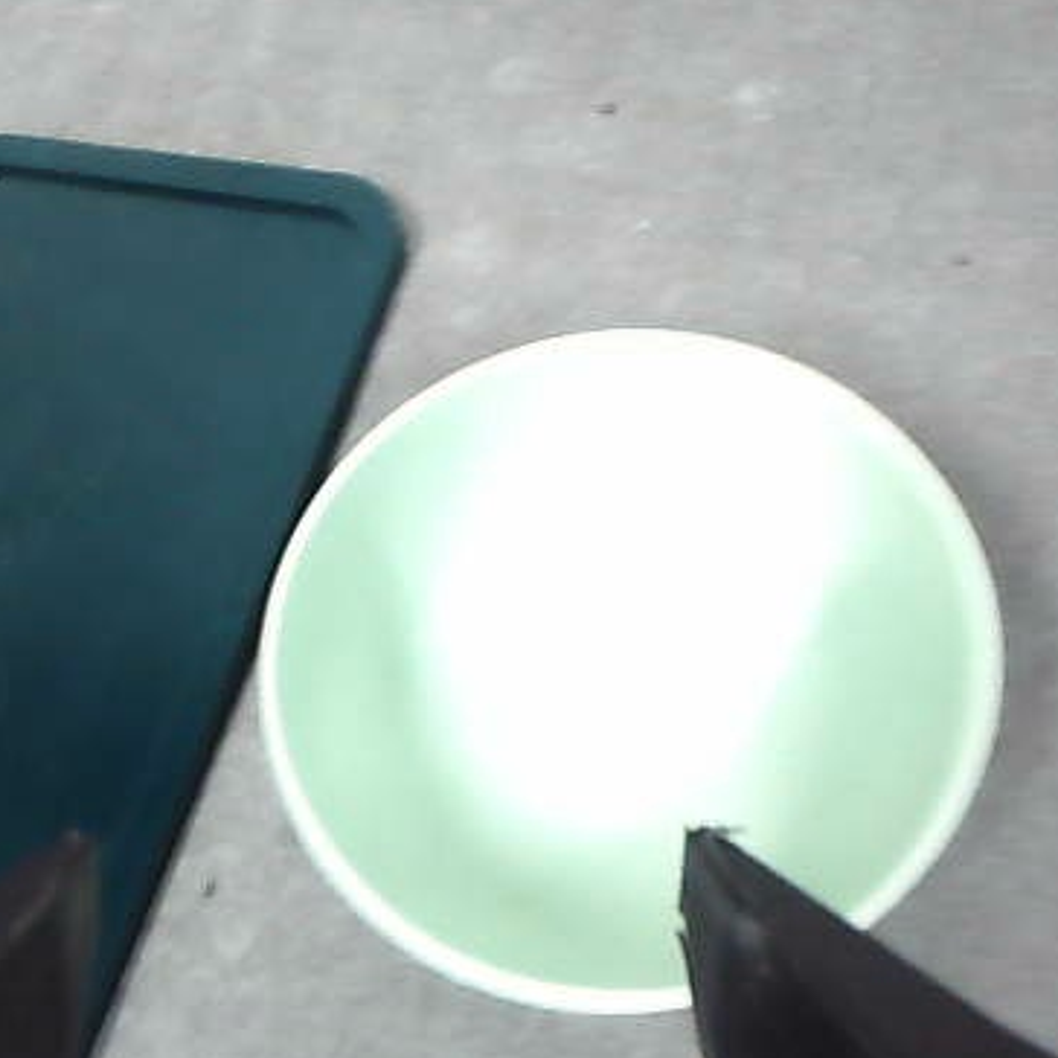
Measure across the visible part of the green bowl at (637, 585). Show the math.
True size ≈ 14.4 cm
Opposite edges: (289, 813), (964, 513)
Apparent size = √((964 − 289)² + (813 − 513)²) = 739 px
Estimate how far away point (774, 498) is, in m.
0.300
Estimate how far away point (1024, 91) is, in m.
0.348
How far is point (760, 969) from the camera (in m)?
0.101
